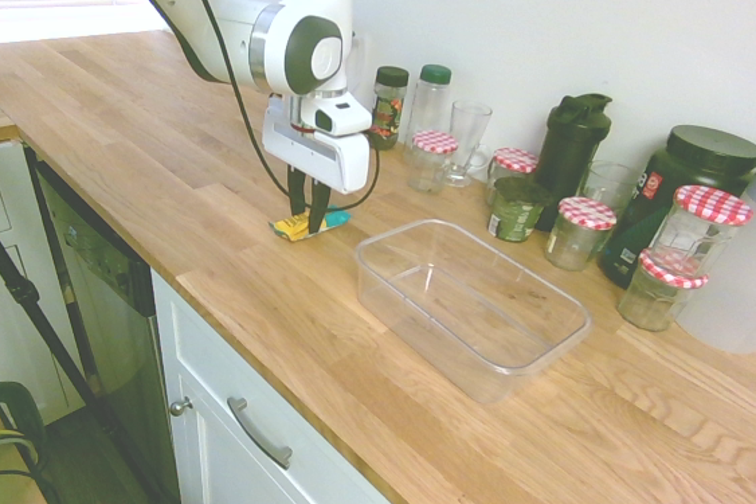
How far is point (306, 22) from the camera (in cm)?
56.9
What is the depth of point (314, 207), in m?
0.78
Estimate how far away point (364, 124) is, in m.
0.68
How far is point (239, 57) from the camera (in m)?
0.59
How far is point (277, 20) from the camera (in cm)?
56.9
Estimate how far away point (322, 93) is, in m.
0.68
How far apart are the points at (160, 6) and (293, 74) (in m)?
0.15
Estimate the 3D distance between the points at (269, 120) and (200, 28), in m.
0.21
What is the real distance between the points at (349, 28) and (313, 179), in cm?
20.3
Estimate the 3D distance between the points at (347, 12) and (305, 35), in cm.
10.9
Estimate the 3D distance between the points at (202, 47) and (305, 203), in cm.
28.9
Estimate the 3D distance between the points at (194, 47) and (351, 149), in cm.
22.1
